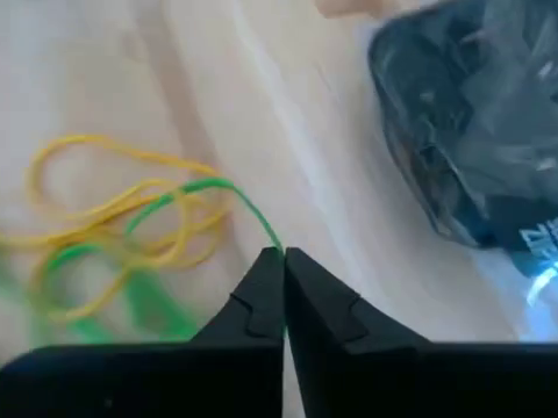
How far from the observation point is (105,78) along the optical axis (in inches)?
6.03

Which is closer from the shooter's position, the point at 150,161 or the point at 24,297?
the point at 24,297

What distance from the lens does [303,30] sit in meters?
0.181

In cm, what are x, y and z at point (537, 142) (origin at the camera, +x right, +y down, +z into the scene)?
(7.9, -2.0, 12.0)

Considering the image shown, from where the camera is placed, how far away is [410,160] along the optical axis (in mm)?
136

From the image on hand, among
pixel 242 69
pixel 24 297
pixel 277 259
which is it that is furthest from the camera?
pixel 242 69

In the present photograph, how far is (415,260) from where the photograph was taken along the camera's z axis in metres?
0.154

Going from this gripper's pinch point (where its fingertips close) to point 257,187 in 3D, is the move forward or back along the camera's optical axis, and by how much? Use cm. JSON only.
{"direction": "forward", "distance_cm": 4.1}

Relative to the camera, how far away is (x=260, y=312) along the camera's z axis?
2.69 inches

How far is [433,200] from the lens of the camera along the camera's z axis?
132mm

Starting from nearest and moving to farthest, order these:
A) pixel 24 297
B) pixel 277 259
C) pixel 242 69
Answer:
1. pixel 277 259
2. pixel 24 297
3. pixel 242 69

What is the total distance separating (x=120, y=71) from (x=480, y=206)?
0.478ft

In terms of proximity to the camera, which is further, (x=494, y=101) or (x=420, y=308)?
(x=420, y=308)

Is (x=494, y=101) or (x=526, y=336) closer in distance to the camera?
(x=494, y=101)

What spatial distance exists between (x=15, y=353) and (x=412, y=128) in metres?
0.152

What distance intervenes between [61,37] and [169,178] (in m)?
0.081

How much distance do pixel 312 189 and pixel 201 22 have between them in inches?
3.69

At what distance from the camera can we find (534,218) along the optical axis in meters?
0.115

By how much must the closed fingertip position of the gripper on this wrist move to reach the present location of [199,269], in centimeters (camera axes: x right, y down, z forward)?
(-3.1, 0.4, 2.6)

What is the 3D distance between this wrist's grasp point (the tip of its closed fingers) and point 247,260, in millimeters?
34

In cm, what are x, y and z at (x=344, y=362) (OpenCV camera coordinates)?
(1.0, 2.4, 6.0)

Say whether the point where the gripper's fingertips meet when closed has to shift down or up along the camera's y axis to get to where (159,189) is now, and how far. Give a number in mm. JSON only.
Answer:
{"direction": "up", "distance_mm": 25}

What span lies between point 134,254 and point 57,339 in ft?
0.120

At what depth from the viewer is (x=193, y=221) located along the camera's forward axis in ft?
0.462

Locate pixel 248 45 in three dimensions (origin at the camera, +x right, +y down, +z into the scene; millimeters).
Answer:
(-14, -75, 172)

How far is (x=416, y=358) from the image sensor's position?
0.134ft
